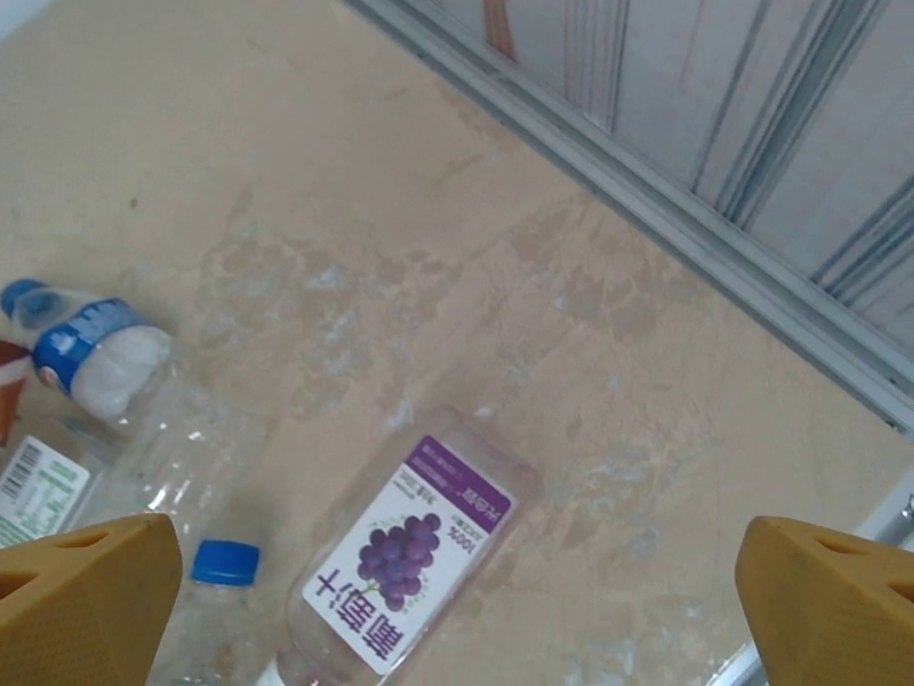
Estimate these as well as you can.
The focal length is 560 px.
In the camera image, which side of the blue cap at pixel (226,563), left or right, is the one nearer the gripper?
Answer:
right
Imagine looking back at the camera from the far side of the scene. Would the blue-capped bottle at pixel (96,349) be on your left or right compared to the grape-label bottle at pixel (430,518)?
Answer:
right
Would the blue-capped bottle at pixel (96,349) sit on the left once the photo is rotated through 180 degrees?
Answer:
no
